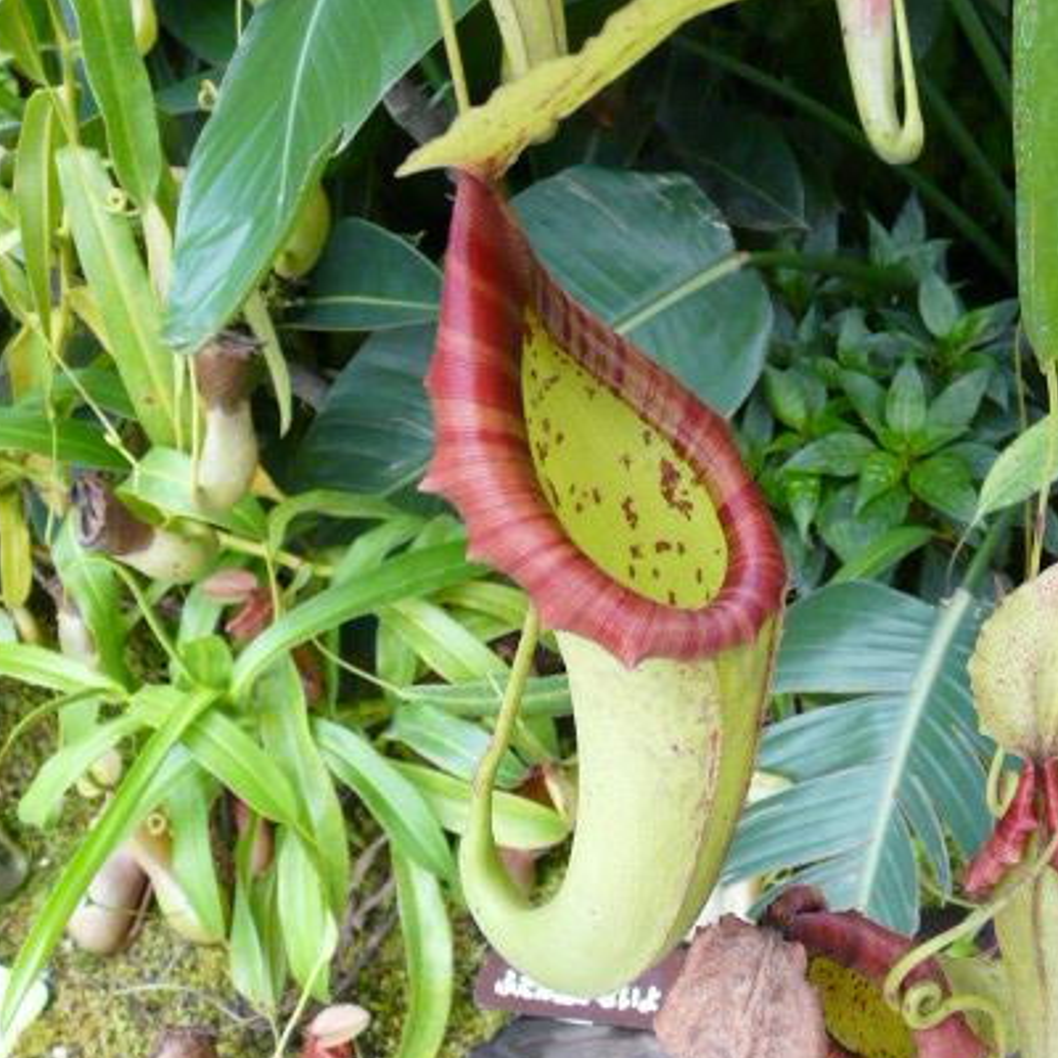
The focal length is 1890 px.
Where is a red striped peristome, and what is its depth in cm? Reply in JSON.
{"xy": [509, 464], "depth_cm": 60.0}
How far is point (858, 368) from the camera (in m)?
1.389
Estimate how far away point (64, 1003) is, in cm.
142.9
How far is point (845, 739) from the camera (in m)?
1.138
